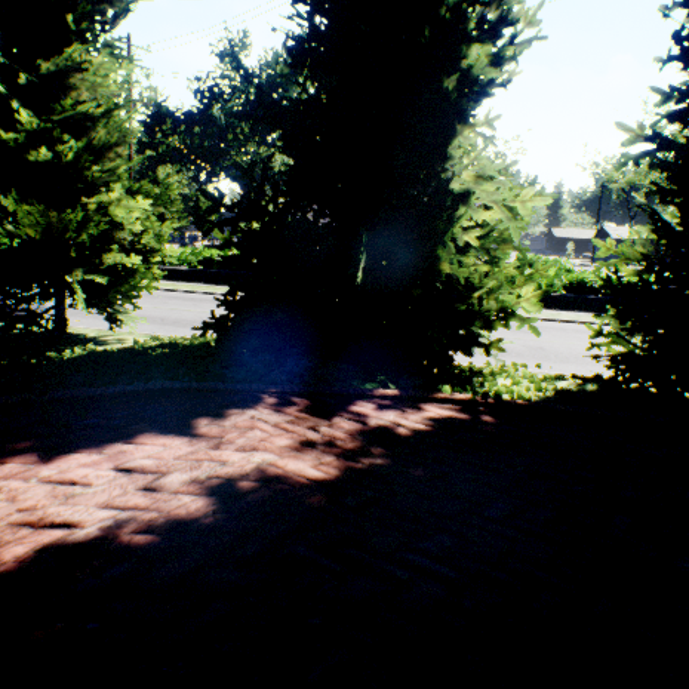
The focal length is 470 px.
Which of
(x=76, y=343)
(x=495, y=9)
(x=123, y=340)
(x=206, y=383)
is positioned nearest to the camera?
(x=206, y=383)

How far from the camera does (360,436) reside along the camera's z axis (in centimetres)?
414

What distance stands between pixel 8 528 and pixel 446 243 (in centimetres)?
437

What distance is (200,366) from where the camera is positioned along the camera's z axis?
5235 mm

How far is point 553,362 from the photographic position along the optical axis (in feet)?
44.3

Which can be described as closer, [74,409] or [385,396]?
[74,409]

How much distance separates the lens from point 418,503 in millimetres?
3211

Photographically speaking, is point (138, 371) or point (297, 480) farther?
point (138, 371)

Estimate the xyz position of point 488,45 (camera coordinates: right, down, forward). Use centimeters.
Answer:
(174, -363, 547)

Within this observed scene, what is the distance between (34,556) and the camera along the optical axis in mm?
2368

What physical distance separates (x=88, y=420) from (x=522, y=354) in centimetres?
1258

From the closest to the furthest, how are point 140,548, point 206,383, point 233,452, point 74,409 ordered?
point 140,548 < point 233,452 < point 74,409 < point 206,383

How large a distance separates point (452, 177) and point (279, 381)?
326cm

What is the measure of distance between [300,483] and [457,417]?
2.28 m

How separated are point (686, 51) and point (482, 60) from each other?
3427mm

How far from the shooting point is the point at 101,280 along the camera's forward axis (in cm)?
744

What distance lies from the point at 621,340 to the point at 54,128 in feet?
32.5

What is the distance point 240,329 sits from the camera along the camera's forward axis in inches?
279

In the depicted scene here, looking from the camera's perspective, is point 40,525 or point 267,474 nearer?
point 40,525

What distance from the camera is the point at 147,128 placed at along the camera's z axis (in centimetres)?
7575

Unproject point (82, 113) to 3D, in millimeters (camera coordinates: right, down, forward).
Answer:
(-4246, -3736, 7268)

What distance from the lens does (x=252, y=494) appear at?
119 inches

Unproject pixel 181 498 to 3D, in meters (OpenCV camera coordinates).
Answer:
(-0.98, 0.91, 2.92)
